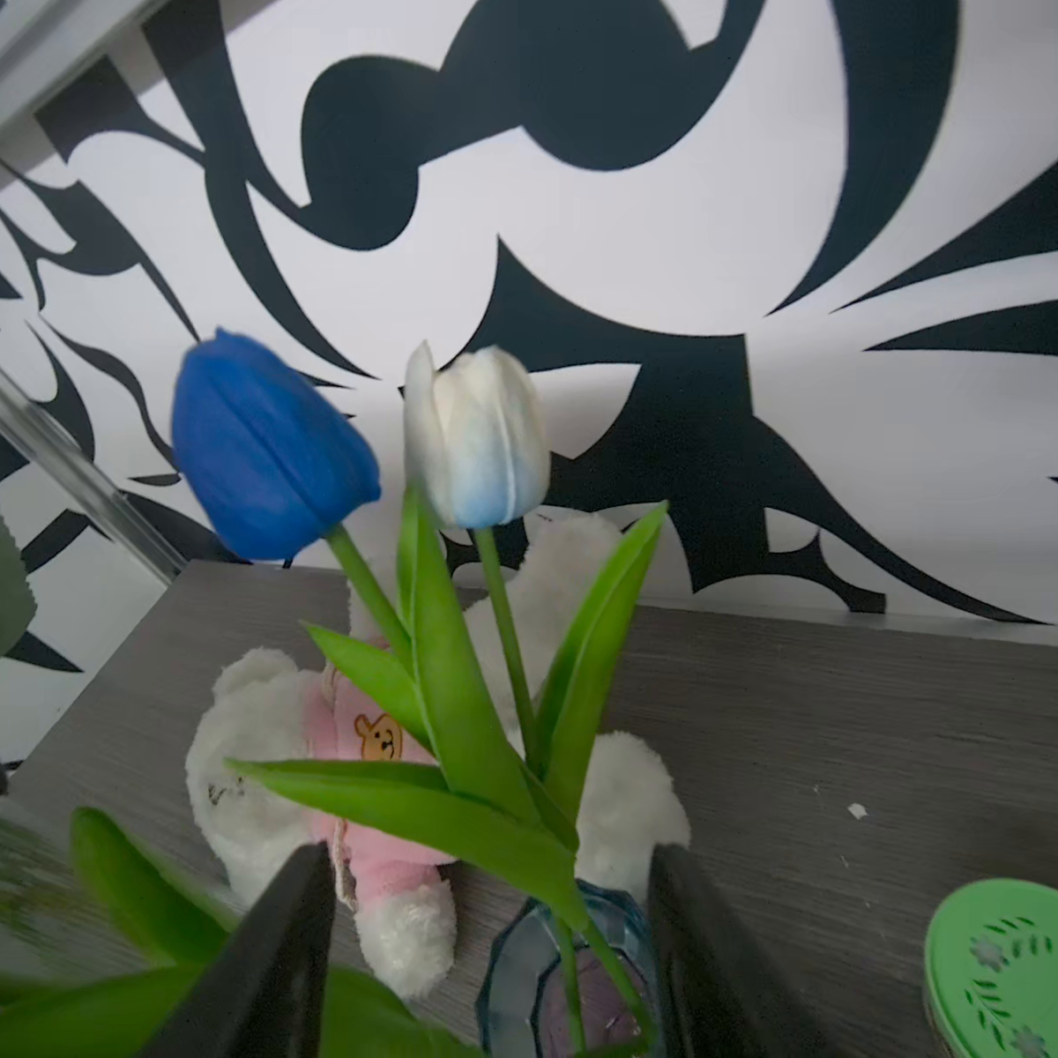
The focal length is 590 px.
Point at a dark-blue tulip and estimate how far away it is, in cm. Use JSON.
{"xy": [278, 465], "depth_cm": 10.8}
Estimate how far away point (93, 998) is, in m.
0.10
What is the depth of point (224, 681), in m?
0.41
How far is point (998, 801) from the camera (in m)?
0.28
